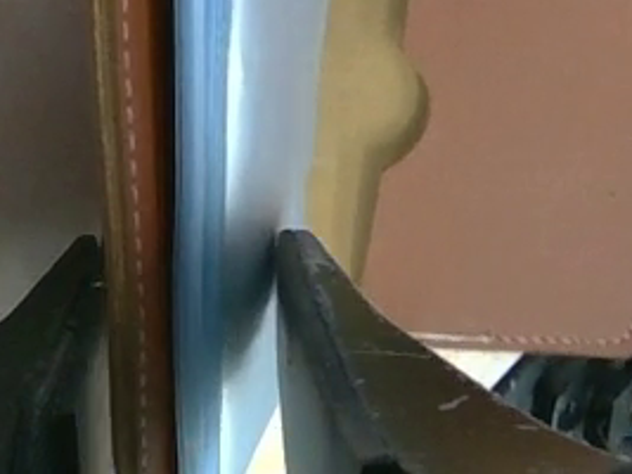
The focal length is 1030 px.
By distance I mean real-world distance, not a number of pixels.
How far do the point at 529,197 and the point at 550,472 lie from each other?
0.492 feet

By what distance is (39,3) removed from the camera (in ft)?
0.43

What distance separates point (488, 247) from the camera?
19.4cm

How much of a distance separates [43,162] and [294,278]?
42mm

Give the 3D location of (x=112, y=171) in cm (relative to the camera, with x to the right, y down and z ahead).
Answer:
(-2.2, -0.7, 10.7)

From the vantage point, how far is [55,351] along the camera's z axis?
9.7cm

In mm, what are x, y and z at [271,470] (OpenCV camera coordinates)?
(-11, 52, 237)

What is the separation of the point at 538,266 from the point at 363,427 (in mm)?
119

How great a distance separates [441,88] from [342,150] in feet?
0.07

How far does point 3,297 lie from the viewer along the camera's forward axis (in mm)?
146

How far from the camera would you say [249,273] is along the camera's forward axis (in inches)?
5.41

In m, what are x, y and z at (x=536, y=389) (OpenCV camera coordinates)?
(0.074, 0.052, 0.372)

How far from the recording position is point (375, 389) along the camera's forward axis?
0.09 meters

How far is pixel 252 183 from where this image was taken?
0.424ft

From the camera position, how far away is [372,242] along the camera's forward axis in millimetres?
193

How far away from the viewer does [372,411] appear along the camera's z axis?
0.282ft
